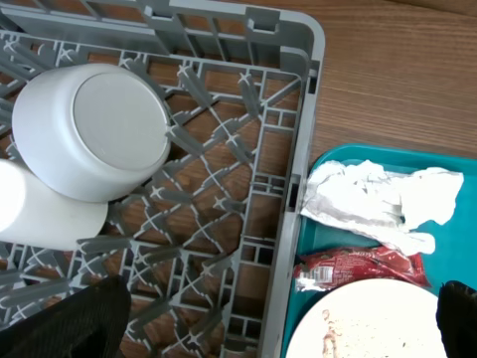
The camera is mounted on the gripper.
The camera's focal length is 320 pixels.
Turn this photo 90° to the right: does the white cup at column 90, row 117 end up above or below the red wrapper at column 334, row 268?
above
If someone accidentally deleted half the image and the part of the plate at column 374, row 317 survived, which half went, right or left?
left
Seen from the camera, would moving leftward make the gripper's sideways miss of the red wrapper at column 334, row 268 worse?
yes
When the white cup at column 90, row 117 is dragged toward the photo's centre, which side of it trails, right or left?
left
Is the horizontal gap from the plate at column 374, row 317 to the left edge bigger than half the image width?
yes
